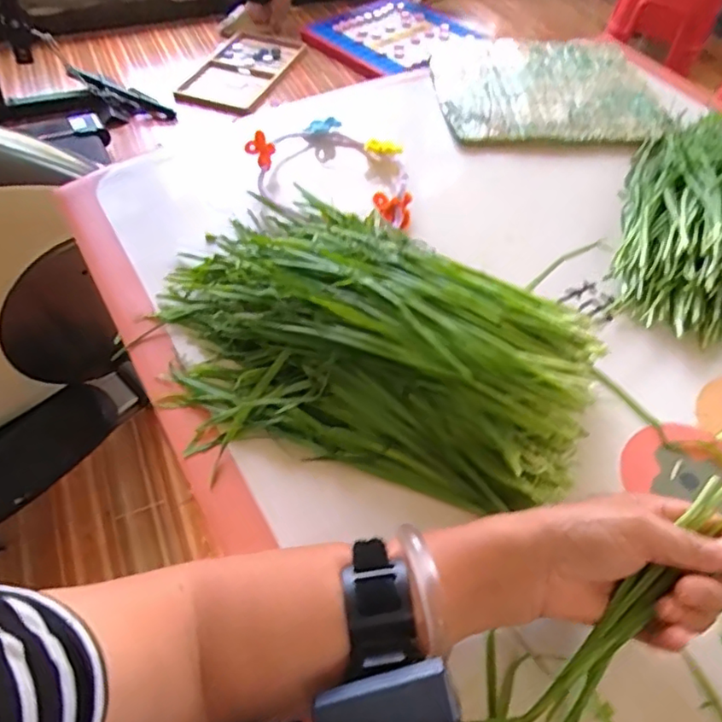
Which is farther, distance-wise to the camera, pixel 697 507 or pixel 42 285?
pixel 42 285

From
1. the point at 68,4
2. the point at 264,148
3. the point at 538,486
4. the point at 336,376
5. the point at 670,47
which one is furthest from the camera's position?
the point at 670,47

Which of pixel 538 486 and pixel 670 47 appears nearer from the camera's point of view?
pixel 538 486

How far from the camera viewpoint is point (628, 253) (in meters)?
0.536

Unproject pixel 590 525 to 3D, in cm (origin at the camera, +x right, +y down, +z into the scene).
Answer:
(12.4, 8.9, 30.9)

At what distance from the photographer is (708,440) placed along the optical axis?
437 millimetres

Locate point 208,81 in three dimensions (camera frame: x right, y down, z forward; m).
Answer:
(-0.587, -1.076, 2.209)

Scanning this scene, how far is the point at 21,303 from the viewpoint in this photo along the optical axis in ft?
2.936

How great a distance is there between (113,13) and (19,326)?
6.581ft

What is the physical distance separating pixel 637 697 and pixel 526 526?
0.416 ft

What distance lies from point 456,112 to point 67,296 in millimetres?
672

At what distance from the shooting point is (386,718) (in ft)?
0.889

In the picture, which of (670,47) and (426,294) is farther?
(670,47)

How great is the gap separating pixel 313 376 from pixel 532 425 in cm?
15.8

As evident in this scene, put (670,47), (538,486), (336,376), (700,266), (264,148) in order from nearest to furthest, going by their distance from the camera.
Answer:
(538,486)
(336,376)
(700,266)
(264,148)
(670,47)

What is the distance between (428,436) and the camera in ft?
1.321

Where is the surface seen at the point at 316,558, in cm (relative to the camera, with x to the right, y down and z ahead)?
(-2.5, 11.1, 32.3)

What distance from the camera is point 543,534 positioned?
312 mm

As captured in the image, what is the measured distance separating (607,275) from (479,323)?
0.729 feet

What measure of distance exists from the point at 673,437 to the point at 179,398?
378mm

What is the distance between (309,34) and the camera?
223.3cm

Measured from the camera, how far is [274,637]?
0.976ft

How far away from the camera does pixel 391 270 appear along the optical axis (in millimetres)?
428
